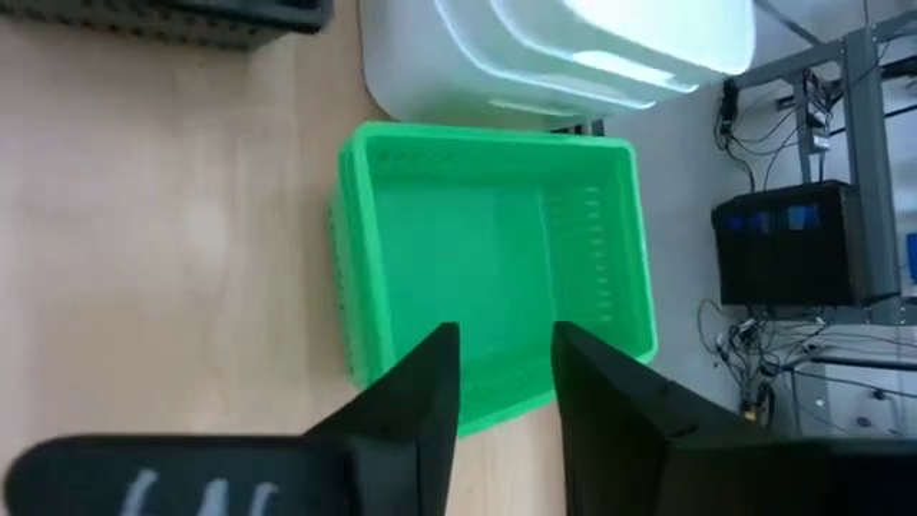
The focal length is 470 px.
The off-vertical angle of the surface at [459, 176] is 8°.
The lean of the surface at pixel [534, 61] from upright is 6°.
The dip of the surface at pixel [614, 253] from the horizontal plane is 85°.
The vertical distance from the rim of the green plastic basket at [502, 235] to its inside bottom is 58 millimeters.
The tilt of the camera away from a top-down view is 36°.
